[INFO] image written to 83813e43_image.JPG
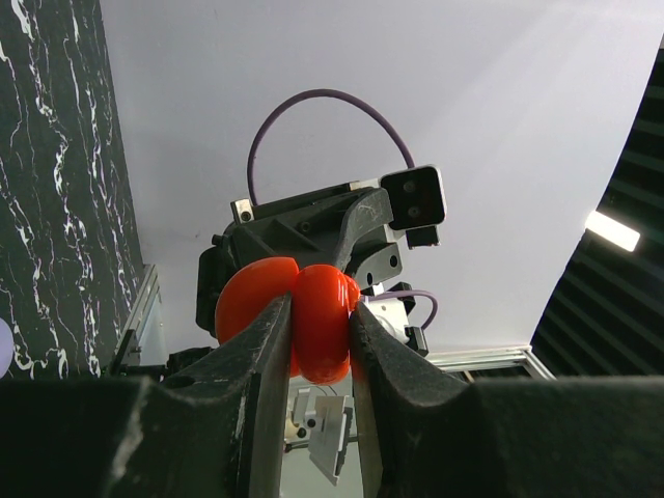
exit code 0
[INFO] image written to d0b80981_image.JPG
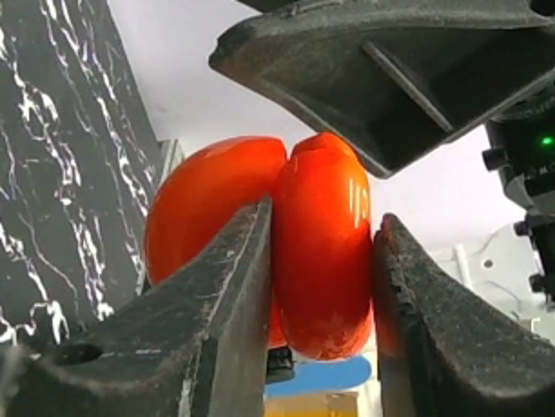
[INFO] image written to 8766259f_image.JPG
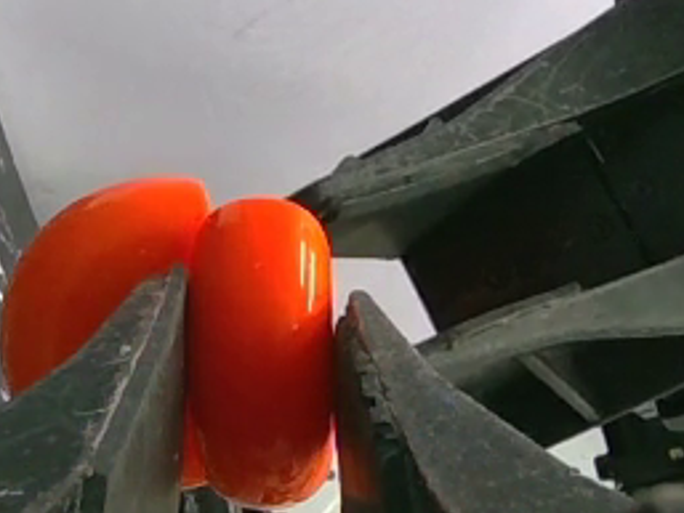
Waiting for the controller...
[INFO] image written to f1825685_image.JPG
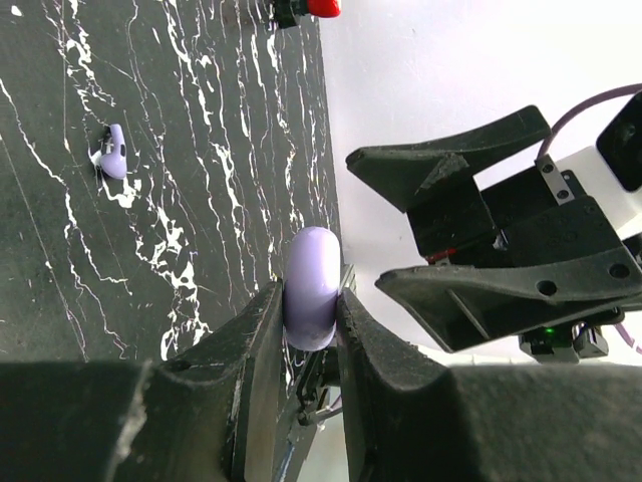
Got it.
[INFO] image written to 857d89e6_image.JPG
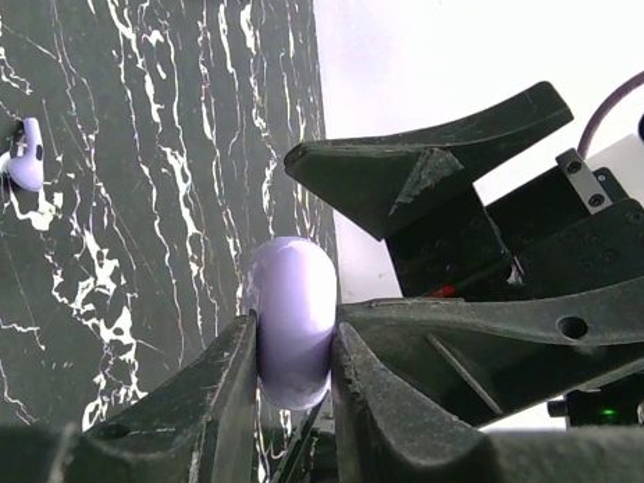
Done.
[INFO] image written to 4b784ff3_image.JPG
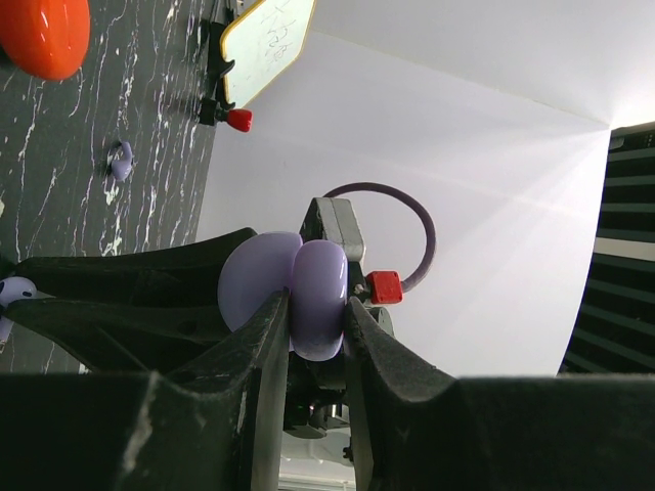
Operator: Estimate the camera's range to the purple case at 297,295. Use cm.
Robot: It's 13.6 cm away.
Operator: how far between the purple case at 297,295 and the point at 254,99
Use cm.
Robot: roughly 80.6 cm
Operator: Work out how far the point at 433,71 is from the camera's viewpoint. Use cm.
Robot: Roughly 91.8 cm.
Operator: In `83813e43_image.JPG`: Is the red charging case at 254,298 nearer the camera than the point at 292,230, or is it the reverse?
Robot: The red charging case at 254,298 is in front.
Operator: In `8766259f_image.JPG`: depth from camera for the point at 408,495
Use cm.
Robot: About 8.0 cm.
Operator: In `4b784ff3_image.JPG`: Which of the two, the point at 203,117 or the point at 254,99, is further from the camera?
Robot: The farther one is the point at 254,99.
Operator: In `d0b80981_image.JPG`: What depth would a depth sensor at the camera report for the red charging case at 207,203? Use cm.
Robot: The depth is 15.2 cm.
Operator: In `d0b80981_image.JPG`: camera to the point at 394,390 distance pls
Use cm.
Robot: Around 9.8 cm.
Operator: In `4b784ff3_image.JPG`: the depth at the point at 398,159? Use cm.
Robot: About 91.4 cm.
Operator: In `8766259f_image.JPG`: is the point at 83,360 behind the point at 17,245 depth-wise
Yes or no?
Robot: no
